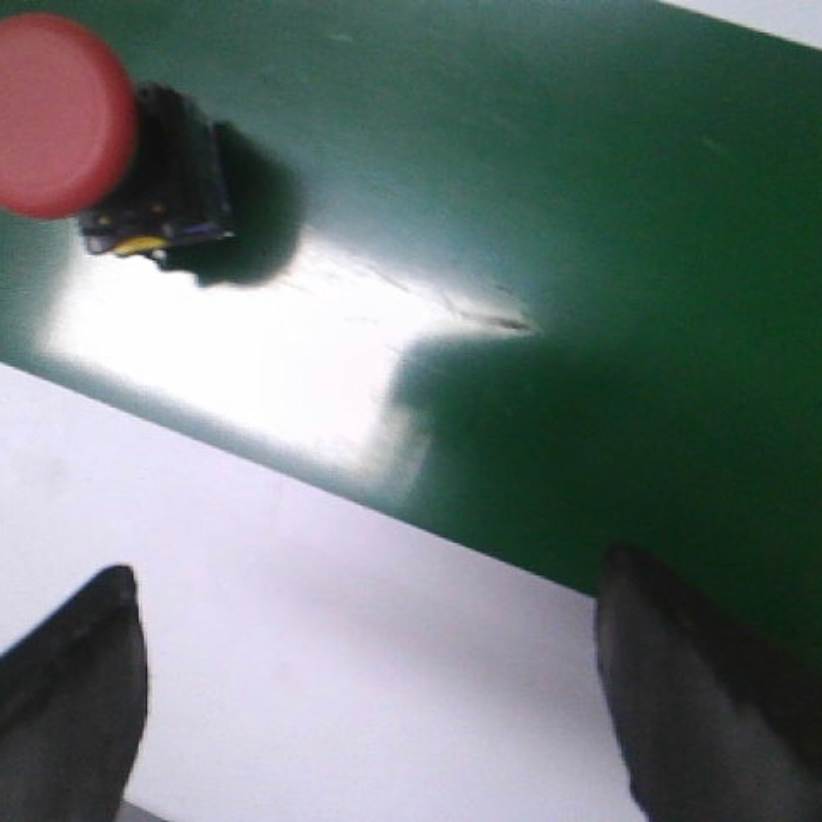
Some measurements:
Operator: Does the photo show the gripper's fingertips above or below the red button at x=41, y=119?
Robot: below
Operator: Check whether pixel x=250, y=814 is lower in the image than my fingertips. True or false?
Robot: true
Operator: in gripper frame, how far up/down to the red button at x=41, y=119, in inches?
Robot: 2.5 up
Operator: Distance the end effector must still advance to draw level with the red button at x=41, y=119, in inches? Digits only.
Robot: 2.7
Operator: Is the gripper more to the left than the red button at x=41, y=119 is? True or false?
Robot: false
